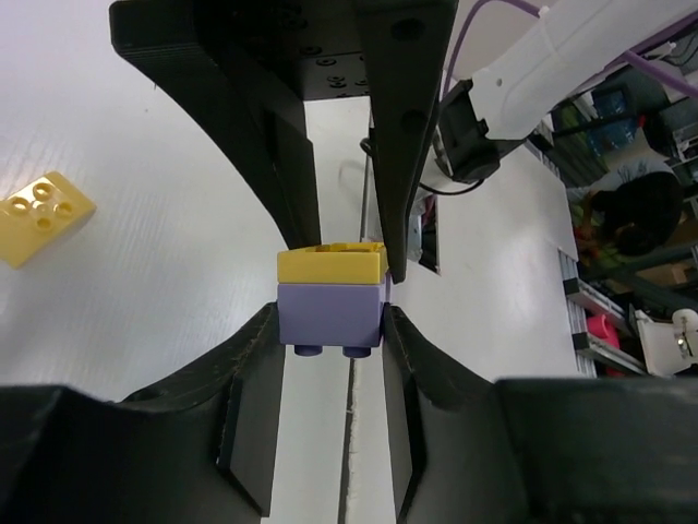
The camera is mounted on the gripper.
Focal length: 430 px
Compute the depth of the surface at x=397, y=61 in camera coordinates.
106 millimetres

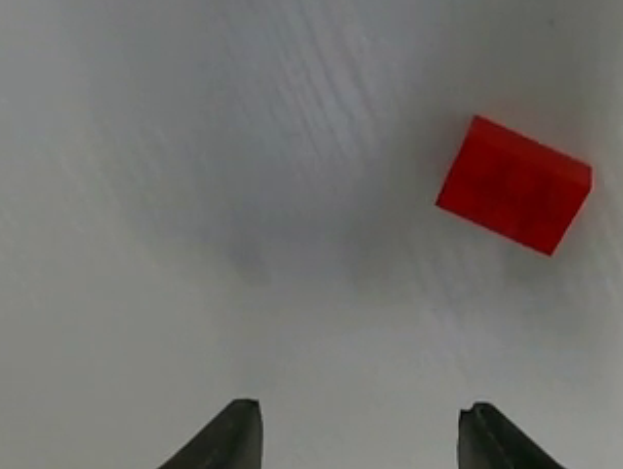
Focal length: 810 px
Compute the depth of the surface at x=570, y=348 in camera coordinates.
164 millimetres

